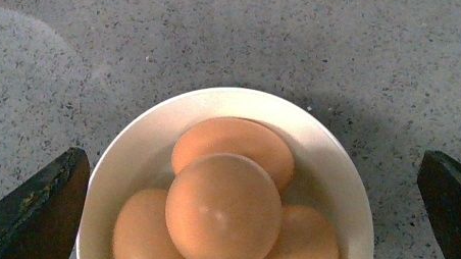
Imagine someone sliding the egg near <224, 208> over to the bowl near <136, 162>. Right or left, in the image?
Left
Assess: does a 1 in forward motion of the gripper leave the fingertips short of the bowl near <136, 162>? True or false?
True
